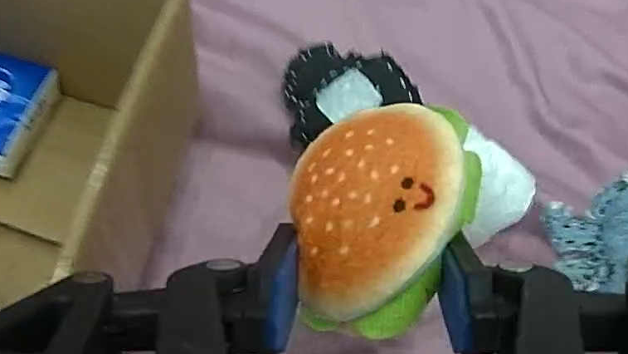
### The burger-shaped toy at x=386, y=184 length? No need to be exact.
Around 2 in.

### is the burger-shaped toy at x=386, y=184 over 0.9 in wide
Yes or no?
Yes.

